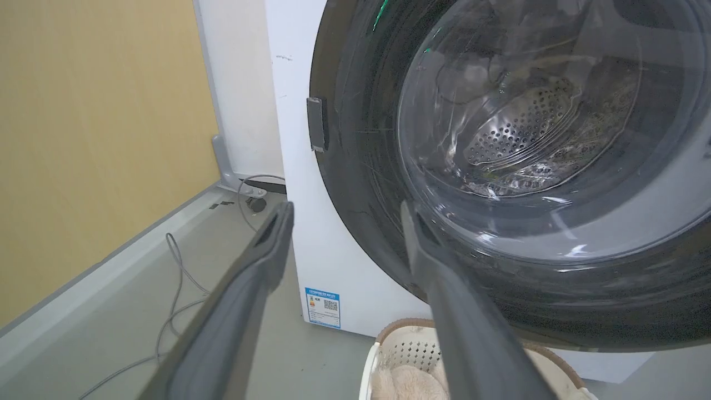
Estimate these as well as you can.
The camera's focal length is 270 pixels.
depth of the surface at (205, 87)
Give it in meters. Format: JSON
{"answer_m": 0.884}
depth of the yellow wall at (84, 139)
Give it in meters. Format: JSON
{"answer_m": 0.584}
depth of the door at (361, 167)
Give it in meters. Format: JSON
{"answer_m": 0.338}
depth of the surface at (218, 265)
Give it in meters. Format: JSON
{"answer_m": 0.770}
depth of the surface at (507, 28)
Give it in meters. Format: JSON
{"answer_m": 0.271}
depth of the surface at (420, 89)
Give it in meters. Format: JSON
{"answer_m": 0.315}
